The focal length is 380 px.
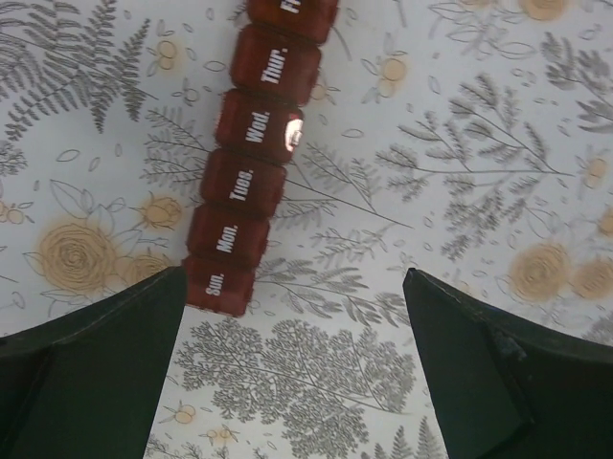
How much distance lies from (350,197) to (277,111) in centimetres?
6.6

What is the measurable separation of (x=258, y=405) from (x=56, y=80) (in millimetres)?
222

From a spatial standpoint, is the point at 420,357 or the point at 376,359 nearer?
the point at 420,357

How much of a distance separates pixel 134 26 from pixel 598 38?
0.809 feet

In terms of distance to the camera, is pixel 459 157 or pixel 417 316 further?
pixel 459 157

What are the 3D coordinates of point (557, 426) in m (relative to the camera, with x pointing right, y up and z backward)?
(0.045, -0.033, -0.064)

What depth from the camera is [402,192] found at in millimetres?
218

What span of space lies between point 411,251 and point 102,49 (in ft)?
0.66

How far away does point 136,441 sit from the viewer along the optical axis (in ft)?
0.35

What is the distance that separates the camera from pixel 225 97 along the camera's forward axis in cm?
17.7

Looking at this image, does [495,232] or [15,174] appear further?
[495,232]

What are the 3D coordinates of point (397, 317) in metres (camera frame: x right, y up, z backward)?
(0.062, -0.054, -0.238)

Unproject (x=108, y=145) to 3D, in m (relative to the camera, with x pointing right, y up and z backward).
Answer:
(-0.101, 0.046, -0.198)

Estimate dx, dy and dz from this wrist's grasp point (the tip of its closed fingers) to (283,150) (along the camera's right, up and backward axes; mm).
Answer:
(-6, 58, -34)

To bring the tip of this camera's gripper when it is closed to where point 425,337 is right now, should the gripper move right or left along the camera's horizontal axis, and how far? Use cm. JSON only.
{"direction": "right", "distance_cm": 4.4}

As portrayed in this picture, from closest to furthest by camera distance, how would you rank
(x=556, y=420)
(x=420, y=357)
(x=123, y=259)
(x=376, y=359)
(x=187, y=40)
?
(x=556, y=420) → (x=420, y=357) → (x=187, y=40) → (x=123, y=259) → (x=376, y=359)

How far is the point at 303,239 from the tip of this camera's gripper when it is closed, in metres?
0.07

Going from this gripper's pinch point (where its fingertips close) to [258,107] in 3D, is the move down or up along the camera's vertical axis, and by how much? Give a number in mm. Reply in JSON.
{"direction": "up", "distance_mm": 77}

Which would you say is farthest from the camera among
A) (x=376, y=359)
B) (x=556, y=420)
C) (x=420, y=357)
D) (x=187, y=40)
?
(x=376, y=359)

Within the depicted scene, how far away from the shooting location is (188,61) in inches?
7.52

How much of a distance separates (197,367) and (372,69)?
0.20 meters

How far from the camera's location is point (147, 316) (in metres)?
0.12

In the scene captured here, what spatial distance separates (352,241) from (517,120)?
11.6 centimetres

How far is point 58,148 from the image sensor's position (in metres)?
0.20

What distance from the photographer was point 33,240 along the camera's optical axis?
0.21 meters

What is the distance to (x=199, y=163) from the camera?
20.4 cm

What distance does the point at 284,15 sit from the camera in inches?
6.60
